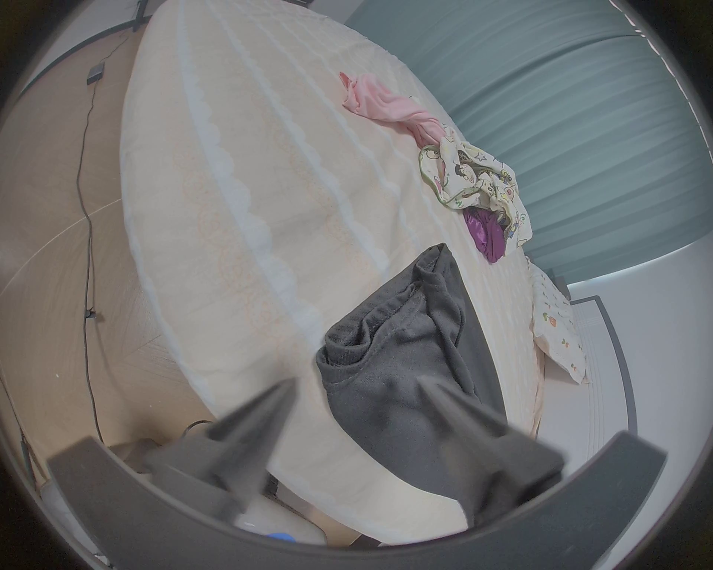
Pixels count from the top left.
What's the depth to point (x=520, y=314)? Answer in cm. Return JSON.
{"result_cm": 48.2}
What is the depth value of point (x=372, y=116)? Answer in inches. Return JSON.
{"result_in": 8.9}
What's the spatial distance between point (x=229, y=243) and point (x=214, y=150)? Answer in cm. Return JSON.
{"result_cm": 7.2}
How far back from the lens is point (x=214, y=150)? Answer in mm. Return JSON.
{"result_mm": 95}
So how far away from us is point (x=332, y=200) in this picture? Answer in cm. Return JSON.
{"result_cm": 14.6}
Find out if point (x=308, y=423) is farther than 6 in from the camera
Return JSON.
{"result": false}
